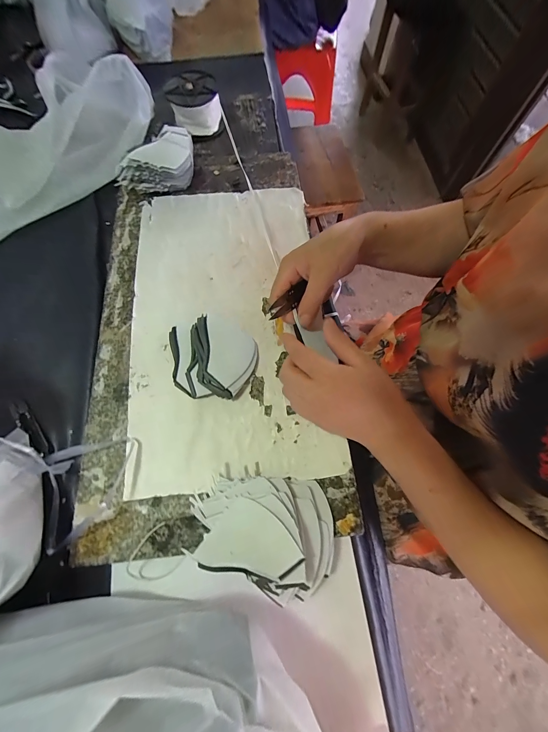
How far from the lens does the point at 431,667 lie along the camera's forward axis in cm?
80.9

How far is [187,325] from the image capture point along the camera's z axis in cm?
36.6

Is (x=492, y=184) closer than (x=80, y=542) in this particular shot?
No

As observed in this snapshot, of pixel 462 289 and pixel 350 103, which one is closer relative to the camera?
pixel 462 289

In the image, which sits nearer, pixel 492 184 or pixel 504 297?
pixel 504 297

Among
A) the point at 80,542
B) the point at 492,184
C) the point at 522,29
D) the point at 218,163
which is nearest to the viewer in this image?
the point at 80,542

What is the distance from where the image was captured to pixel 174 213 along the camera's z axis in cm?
44.3

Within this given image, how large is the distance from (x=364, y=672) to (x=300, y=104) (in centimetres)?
213.4

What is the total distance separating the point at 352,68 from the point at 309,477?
8.682ft

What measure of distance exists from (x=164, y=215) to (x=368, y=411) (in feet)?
1.368

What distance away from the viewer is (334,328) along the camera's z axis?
292 millimetres

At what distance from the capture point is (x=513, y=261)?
23.0 cm

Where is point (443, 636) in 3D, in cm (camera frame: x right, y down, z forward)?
(50.7, 80.8, 84.2)

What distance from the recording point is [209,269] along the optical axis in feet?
1.312

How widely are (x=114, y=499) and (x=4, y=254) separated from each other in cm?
42.3

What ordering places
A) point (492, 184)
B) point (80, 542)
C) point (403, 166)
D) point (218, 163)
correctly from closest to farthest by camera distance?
1. point (80, 542)
2. point (492, 184)
3. point (218, 163)
4. point (403, 166)

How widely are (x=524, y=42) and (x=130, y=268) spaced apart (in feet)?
5.385

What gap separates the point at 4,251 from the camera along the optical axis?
1.422 ft

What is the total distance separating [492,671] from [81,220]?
150.1cm

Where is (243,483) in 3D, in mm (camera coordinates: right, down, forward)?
(-30, 114, 273)

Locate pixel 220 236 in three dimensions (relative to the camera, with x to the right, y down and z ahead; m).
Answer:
(-0.081, -0.195, 0.427)

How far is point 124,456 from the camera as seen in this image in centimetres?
31.2

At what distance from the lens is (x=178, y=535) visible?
28.7 cm
